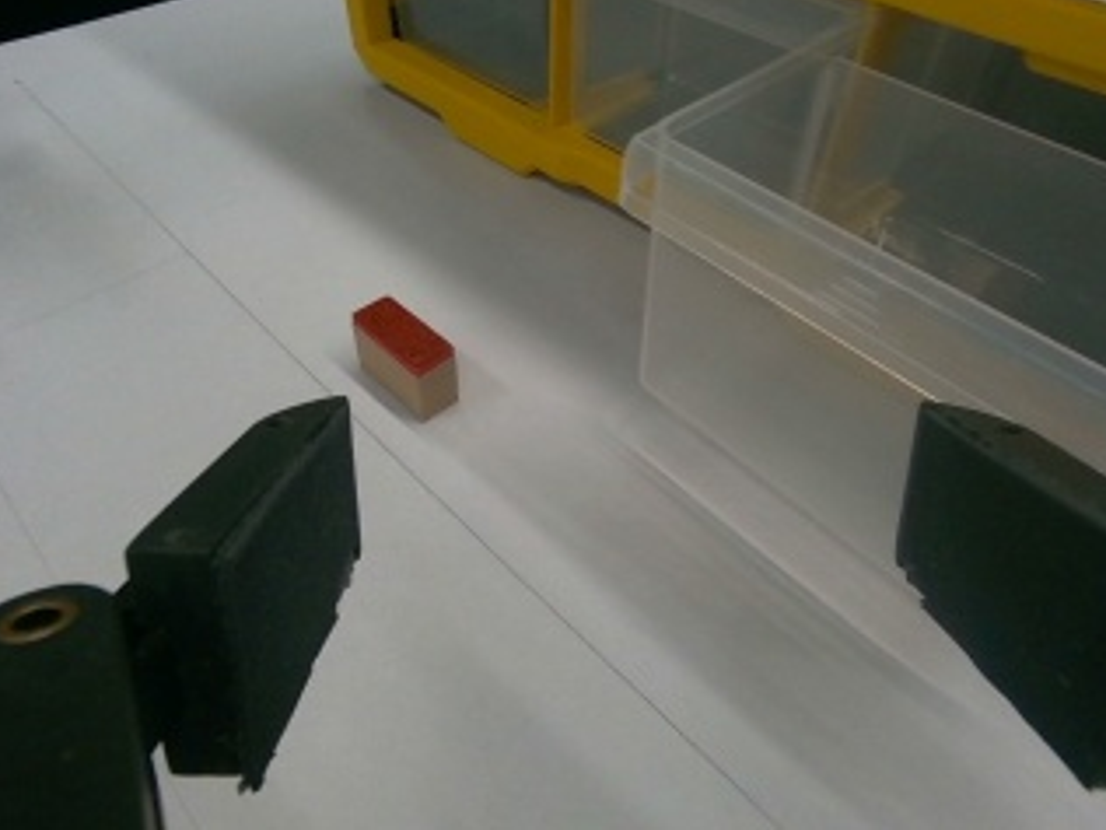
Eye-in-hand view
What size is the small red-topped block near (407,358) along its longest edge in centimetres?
Somewhere around 4 cm.
